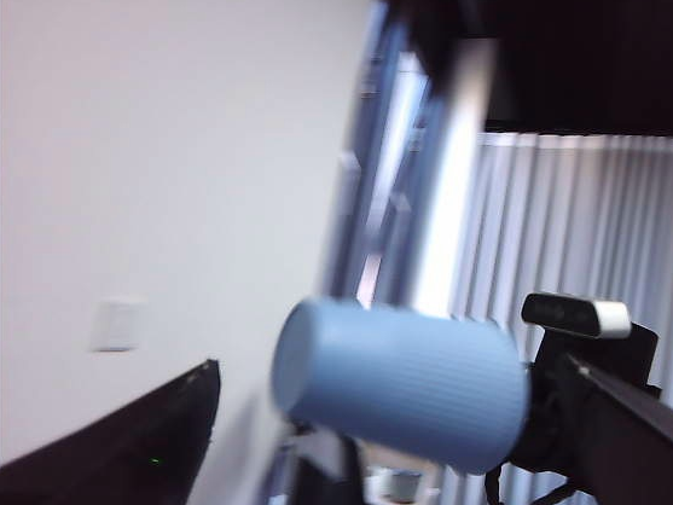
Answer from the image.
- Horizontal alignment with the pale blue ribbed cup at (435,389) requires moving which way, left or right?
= right
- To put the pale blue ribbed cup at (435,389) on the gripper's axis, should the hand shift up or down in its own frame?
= down
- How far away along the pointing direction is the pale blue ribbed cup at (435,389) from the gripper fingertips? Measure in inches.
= 3.9
